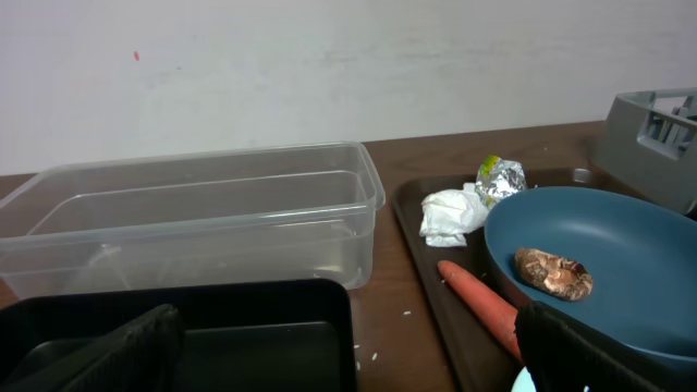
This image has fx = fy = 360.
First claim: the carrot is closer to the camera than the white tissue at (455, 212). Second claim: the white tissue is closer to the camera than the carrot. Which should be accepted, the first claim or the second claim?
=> the first claim
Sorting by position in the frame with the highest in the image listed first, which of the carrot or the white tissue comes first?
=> the white tissue
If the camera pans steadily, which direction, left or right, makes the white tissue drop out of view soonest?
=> left
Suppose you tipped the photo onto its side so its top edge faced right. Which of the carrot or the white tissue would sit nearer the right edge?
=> the white tissue
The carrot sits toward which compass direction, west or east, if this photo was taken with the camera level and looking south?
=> west
